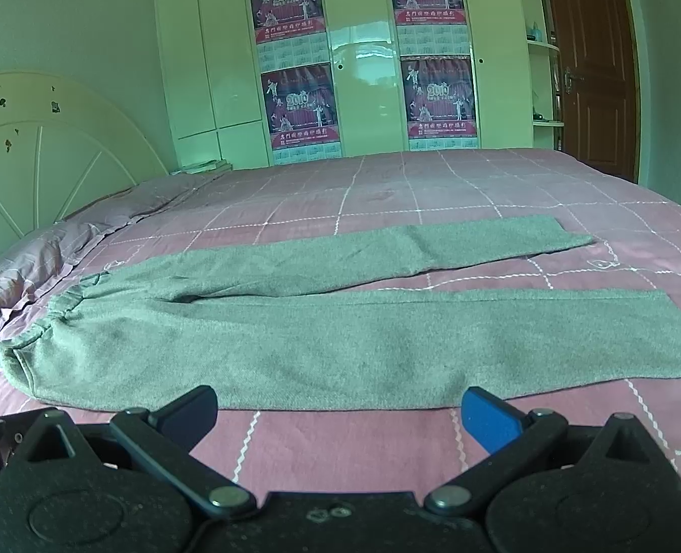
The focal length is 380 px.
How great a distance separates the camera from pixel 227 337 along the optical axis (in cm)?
39.4

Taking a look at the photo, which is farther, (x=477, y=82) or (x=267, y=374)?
(x=477, y=82)

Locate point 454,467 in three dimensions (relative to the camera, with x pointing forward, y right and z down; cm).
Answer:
(20.9, 7.2, 12.0)

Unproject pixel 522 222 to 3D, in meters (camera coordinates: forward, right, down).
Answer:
(0.610, 0.321, -0.100)

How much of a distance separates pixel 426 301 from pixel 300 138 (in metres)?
1.822

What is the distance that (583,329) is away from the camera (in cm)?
30.8

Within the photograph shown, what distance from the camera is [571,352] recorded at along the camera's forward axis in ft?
0.926

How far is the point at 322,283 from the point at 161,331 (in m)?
0.213

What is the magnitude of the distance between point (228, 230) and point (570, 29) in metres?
2.660

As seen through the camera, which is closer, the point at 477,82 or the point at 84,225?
the point at 84,225

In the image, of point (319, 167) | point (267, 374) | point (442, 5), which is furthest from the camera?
point (442, 5)

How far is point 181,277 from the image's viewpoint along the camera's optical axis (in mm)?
562

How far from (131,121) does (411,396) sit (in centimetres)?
192.3

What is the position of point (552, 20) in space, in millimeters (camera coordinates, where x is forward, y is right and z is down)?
(1834, 1416, -1782)

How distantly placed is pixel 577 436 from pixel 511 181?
930 millimetres

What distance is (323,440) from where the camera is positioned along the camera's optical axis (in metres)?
0.250

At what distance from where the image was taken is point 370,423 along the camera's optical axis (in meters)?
0.258

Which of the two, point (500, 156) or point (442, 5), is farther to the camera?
point (442, 5)

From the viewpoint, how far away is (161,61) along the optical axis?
1.807 meters

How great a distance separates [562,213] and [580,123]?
2196 mm

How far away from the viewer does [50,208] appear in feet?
3.495

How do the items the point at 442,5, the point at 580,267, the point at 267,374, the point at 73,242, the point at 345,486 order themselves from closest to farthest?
the point at 345,486
the point at 267,374
the point at 580,267
the point at 73,242
the point at 442,5

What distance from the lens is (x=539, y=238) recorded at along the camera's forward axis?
54.4 centimetres
